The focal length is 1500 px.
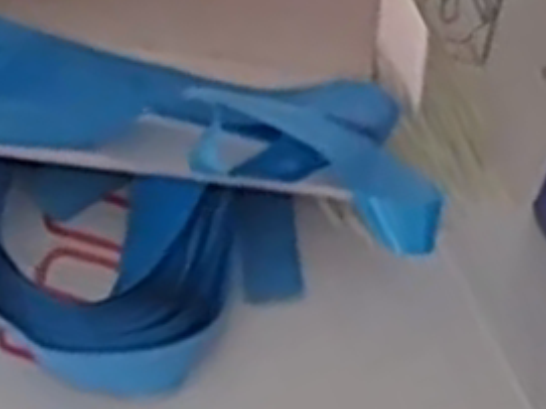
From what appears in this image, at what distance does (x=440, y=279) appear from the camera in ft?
2.262

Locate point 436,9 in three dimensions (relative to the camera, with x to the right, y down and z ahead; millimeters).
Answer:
(85, -101, 775)

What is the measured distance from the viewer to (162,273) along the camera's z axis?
669 millimetres

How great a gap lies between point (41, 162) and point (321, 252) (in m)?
0.135

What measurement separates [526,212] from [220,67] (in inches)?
6.39

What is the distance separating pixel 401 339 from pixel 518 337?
54 millimetres

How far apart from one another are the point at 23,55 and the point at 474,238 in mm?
231

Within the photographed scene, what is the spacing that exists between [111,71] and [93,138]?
1.58 inches

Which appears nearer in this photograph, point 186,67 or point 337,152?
point 337,152

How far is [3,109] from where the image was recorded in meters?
0.699

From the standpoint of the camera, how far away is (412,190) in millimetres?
648

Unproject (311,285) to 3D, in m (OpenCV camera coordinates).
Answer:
(0.017, 0.037, 0.684)

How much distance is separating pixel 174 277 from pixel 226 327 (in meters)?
0.032

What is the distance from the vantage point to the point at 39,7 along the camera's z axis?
0.741 m

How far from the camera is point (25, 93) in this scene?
70.6cm

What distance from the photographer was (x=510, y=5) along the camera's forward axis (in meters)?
0.782

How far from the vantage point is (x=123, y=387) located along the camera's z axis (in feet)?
2.120

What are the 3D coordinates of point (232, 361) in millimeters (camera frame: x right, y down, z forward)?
(-17, 68, 658)

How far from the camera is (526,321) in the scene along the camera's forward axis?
2.239 ft
